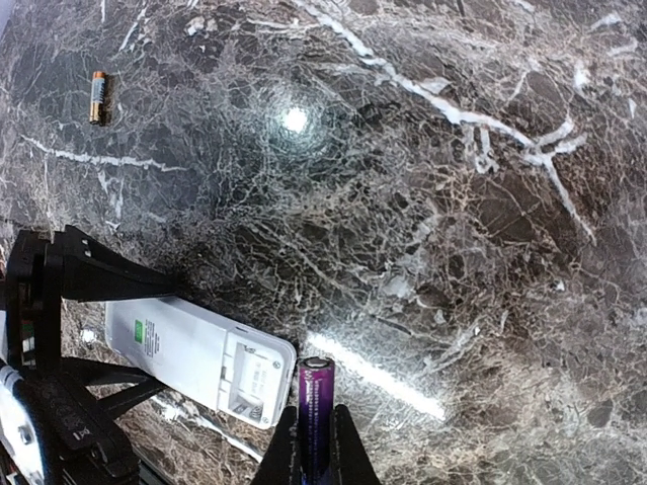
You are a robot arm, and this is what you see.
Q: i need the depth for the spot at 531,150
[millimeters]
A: approximately 133 millimeters
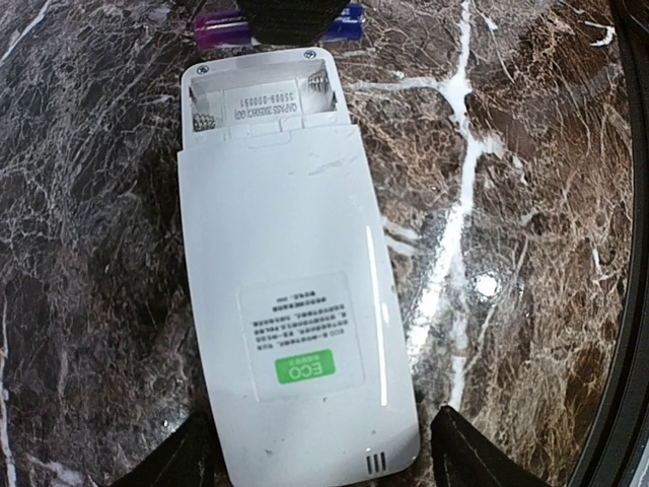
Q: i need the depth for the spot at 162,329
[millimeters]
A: approximately 100 millimeters
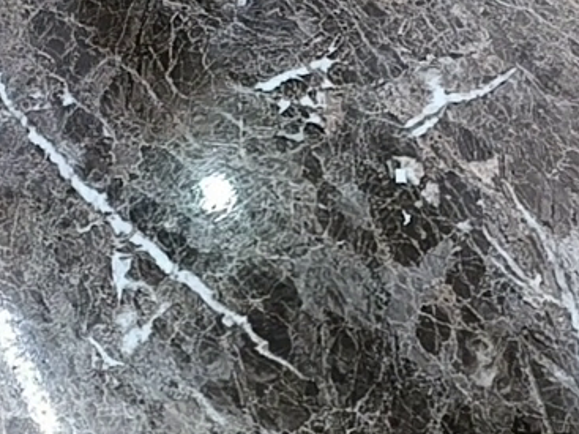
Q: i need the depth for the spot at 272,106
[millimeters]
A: approximately 245 millimeters
